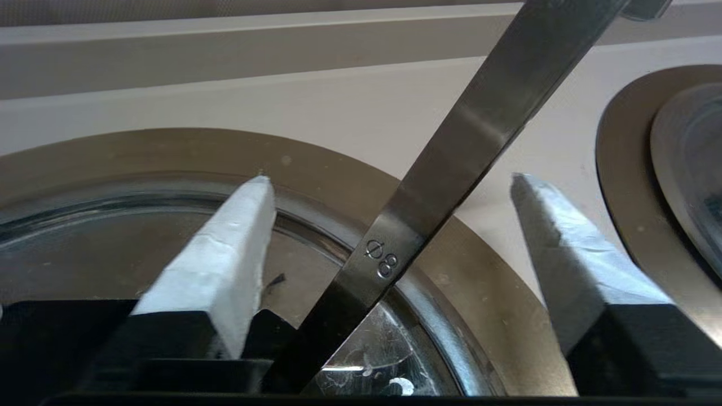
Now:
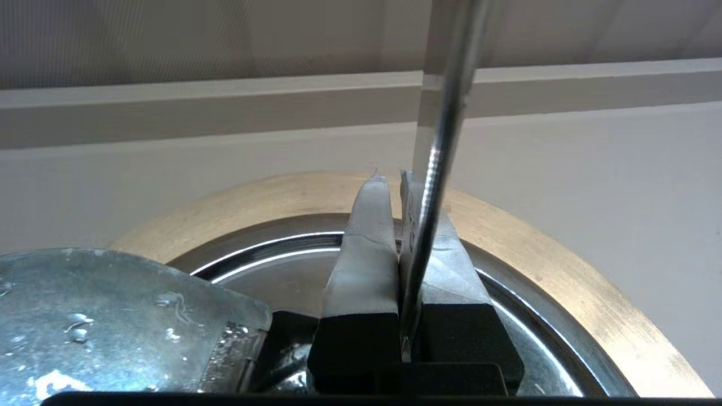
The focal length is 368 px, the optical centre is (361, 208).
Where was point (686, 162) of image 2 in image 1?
[555, 100]
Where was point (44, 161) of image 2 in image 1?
out of view
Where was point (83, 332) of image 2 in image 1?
out of view
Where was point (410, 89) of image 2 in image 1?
[250, 36]
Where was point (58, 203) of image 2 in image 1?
out of view
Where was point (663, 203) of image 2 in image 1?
[529, 141]
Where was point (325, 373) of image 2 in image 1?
on the gripper
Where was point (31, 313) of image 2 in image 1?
out of view
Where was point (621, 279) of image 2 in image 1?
[478, 221]
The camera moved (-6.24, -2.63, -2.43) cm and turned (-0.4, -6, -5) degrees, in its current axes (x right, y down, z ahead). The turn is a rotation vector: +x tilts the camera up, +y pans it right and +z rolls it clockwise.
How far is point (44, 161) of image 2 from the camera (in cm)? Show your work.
Match in image 1: out of view, so can't triangulate
Depth ≈ 22.2 cm
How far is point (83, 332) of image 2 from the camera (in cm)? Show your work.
Match in image 1: out of view, so can't triangulate
Depth ≈ 12.8 cm
